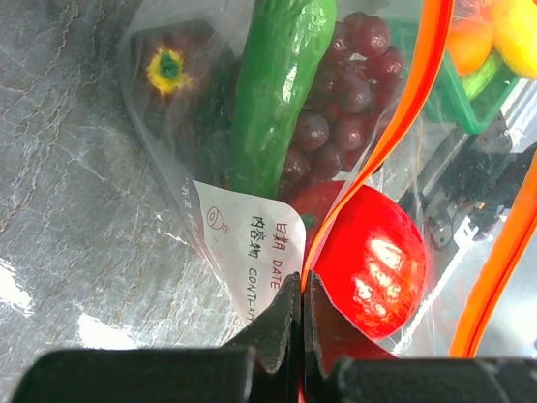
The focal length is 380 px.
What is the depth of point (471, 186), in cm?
47.9
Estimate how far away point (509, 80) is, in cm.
41.2
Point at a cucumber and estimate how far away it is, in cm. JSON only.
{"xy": [291, 31], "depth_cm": 14.5}
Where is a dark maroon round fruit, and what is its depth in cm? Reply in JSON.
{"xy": [366, 41], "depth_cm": 19.7}
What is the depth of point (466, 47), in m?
0.356
